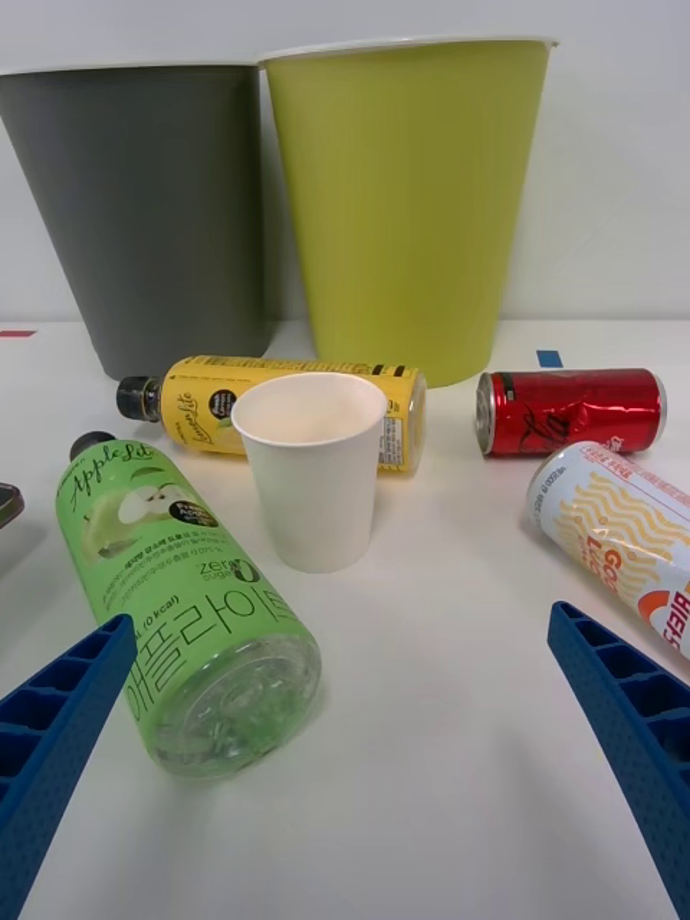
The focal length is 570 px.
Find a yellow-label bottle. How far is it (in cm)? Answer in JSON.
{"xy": [200, 400], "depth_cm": 35.0}
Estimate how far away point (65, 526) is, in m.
0.254
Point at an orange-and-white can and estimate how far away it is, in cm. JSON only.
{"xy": [633, 532], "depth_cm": 23.3}
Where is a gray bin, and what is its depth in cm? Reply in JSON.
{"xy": [154, 209], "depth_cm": 40.0}
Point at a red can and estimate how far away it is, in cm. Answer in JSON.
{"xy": [531, 410], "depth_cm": 33.5}
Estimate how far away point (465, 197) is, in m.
0.375
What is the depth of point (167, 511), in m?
0.230
